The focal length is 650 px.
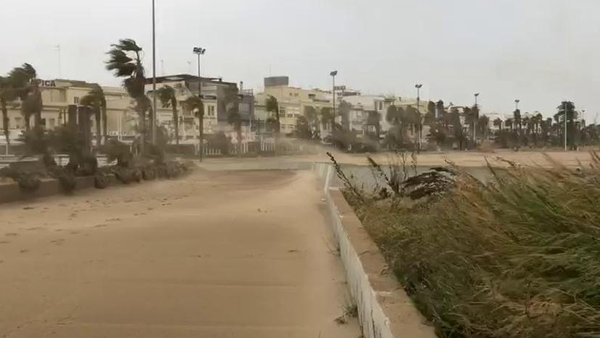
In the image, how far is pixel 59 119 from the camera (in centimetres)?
3731

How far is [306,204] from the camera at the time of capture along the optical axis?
1694 centimetres

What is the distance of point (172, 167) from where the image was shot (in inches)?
1211

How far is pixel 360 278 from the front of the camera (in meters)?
5.53

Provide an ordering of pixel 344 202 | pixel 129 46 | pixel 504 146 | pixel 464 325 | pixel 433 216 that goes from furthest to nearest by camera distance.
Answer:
1. pixel 504 146
2. pixel 129 46
3. pixel 344 202
4. pixel 433 216
5. pixel 464 325

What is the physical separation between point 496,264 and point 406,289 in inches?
34.5

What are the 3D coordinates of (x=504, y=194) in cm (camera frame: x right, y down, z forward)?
(150, 18, 477)

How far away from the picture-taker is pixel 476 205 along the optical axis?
5028 mm

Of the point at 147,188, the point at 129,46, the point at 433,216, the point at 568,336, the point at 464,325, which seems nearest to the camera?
the point at 568,336

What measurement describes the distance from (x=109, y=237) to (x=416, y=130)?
67.7 meters

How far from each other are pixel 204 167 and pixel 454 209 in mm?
35586

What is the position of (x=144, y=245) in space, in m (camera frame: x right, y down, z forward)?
(-2.33, 1.14, 9.82)

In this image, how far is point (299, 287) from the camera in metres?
7.39

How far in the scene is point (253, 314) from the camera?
241 inches

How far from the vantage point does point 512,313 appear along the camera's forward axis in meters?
3.26

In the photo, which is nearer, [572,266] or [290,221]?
[572,266]

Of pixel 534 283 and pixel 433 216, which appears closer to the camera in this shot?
pixel 534 283

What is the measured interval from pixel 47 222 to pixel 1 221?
0.97 metres

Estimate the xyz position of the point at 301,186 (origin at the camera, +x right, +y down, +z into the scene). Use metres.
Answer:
(0.04, 0.64, 23.63)

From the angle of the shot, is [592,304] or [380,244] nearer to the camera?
[592,304]

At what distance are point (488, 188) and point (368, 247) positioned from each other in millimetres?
1365

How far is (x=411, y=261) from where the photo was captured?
17.1 feet

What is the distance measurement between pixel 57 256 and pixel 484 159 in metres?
5.73
